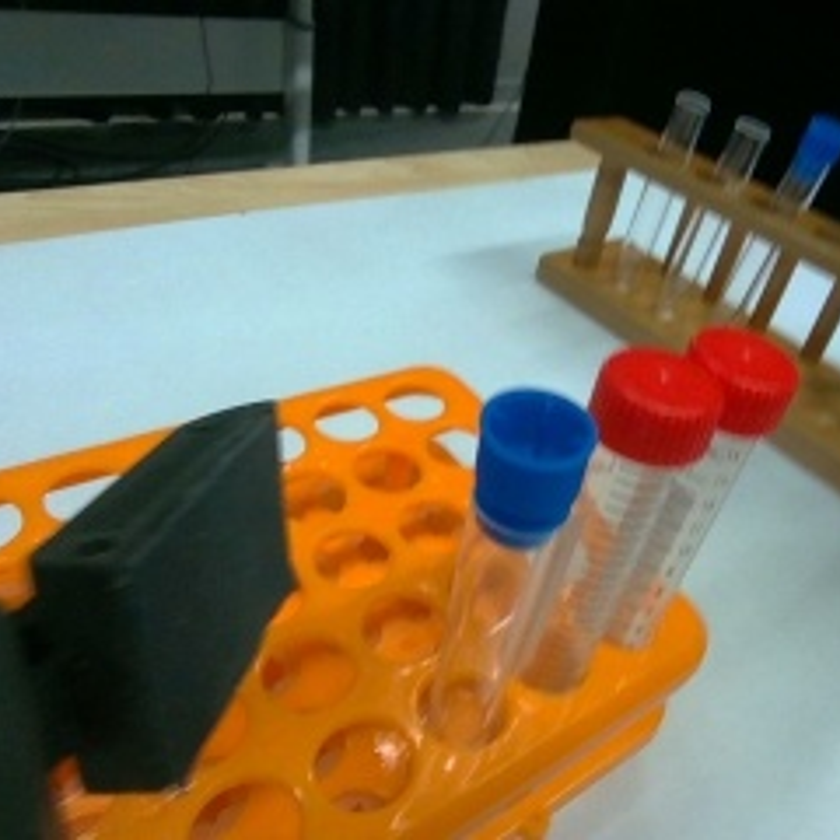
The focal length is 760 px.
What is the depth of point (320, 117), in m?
2.273
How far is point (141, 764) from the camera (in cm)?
6.9
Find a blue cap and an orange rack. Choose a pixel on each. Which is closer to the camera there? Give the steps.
Blue cap: pixel (540, 432), depth ≈ 10.8 cm
Orange rack: pixel (323, 764), depth ≈ 14.1 cm
Comparison: 10.8 < 14.1
Answer: blue cap
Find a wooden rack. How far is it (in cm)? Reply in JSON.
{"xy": [834, 432], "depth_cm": 32.4}
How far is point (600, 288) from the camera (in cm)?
38.3
